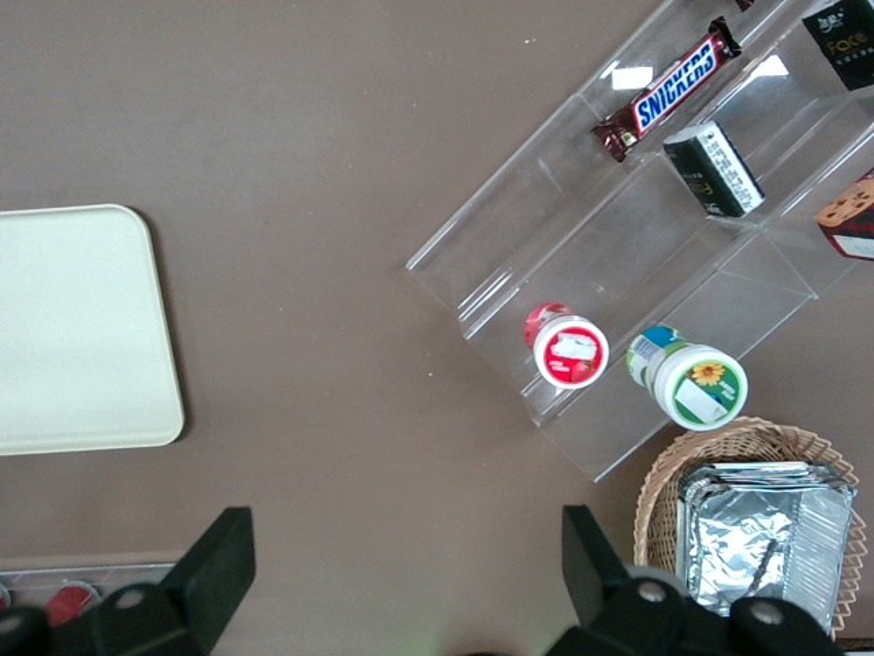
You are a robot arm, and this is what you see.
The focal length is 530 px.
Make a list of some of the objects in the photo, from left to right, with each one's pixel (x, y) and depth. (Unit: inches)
1. white tray: [86, 358], 22.7 in
2. red white plastic jar: [570, 350], 15.6 in
3. brown candy bar: [623, 129], 19.0 in
4. green white plastic jar: [699, 387], 13.2 in
5. black box: [703, 155], 15.4 in
6. brown wicker basket: [746, 439], 22.4 in
7. silver foil package: [768, 529], 22.2 in

